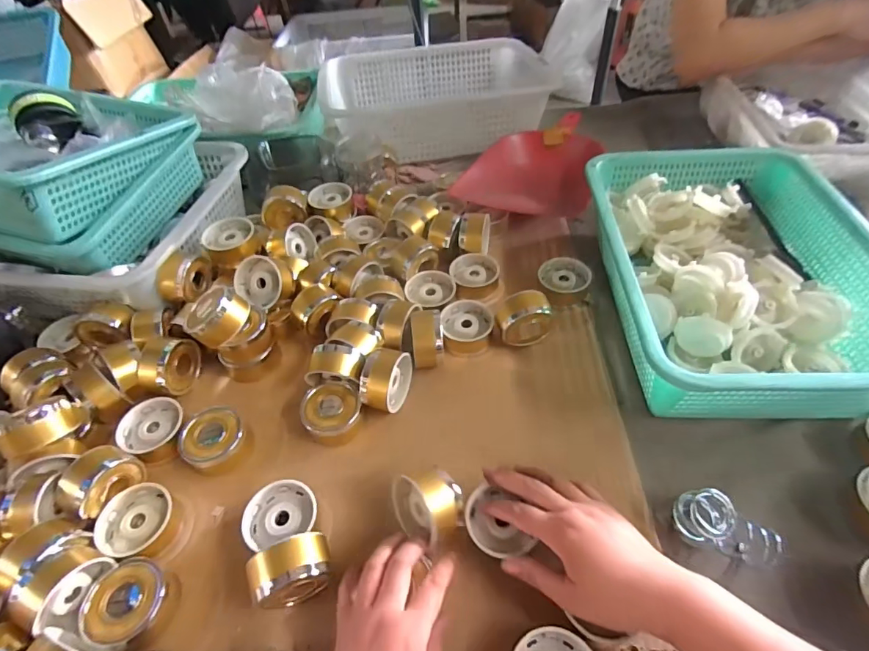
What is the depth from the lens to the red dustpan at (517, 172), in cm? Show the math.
Opposite edges: (453, 197), (599, 142)
Physical size parallel to the image plane ≈ 25.9 cm
Size in the image = √((599 − 453)² + (197 − 142)²) = 156 px
Focal length ≈ 460 px
Distance from the camera = focal length × physical size / size in the image = 460 × 25.9 / 156 = 76.4 cm
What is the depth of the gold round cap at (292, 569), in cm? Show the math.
Opposite edges: (245, 569), (329, 569)
Physical size parallel to the image plane ≈ 7.3 cm
Size in the image = 329 − 245 = 84 px
Distance from the camera = focal length × physical size / size in the image = 460 × 7.3 / 84 = 40.0 cm
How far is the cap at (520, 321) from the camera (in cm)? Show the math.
Opposite edges: (524, 290), (524, 347)
Physical size parallel to the image plane ≈ 7.0 cm
Size in the image = 347 − 290 = 57 px
Distance from the camera = focal length × physical size / size in the image = 460 × 7.0 / 57 = 56.5 cm
